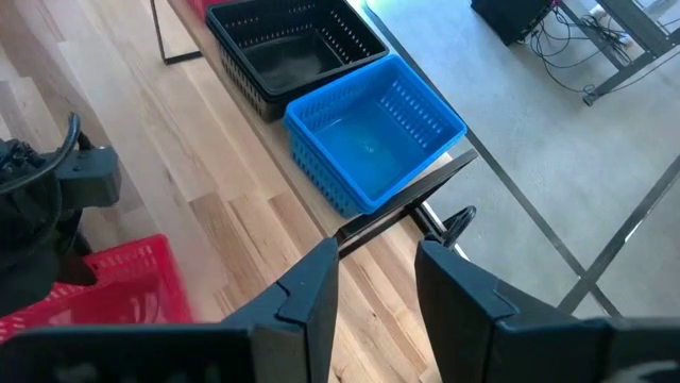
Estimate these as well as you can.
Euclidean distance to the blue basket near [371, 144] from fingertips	27.0 centimetres
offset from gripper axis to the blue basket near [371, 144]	right: 1.6 centimetres and down: 2.6 centimetres
